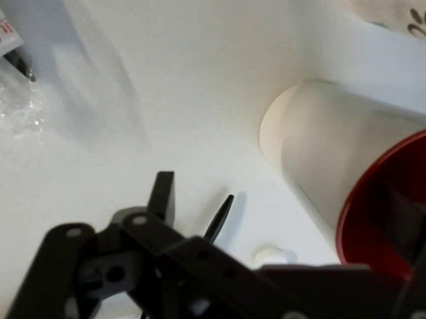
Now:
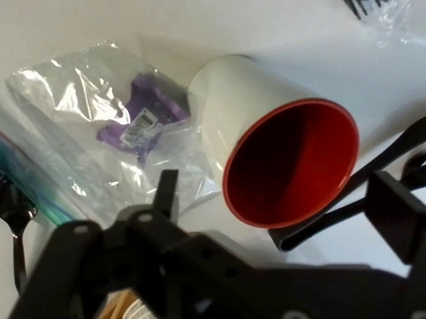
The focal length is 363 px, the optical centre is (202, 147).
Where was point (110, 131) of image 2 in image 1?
out of view
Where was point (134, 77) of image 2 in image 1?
out of view
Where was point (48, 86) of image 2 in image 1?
out of view
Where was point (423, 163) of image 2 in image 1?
hidden
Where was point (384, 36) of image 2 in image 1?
[53, 119]
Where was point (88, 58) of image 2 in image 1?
out of view
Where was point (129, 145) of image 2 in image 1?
out of view
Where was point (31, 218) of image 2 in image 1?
out of view
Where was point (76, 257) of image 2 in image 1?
on the gripper
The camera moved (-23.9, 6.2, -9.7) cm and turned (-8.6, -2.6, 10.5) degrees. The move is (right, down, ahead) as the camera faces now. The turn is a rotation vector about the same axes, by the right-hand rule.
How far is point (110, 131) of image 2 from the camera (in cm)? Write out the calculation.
In image 1: out of view, so can't triangulate
Depth ≈ 27.6 cm
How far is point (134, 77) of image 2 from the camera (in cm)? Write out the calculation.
In image 1: out of view, so can't triangulate
Depth ≈ 26.3 cm
